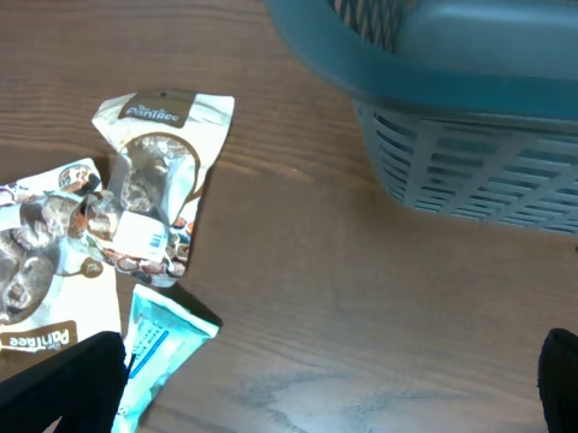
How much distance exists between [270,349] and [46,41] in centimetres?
49.2

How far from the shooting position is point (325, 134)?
0.422 meters

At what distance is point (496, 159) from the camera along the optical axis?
18.6cm

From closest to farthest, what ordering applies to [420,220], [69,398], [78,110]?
[69,398] < [420,220] < [78,110]

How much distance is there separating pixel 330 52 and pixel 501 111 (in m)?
0.058

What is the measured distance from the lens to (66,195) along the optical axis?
1.418 ft

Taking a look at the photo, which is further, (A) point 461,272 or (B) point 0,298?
(B) point 0,298

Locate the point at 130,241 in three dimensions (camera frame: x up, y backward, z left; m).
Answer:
(-0.025, -0.398, 0.157)

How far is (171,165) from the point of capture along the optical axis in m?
0.419

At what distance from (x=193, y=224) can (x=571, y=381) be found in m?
0.372

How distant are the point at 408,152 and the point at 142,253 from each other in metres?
0.293

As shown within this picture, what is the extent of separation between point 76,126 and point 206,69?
172 mm

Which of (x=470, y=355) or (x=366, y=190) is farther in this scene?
(x=366, y=190)

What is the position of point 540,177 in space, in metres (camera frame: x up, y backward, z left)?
(0.021, -0.198, -0.133)

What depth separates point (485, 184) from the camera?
229 millimetres

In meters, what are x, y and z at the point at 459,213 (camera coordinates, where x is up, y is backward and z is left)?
(0.003, -0.328, -0.147)

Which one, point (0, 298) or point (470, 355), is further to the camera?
point (0, 298)

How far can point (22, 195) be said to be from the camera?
1.409ft

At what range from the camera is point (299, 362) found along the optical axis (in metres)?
0.368

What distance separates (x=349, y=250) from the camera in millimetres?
385

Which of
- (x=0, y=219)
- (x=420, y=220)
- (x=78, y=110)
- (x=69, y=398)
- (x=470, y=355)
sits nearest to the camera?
(x=69, y=398)

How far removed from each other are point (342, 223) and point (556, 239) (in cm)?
20.3

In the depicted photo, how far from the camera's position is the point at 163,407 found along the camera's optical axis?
1.252 feet
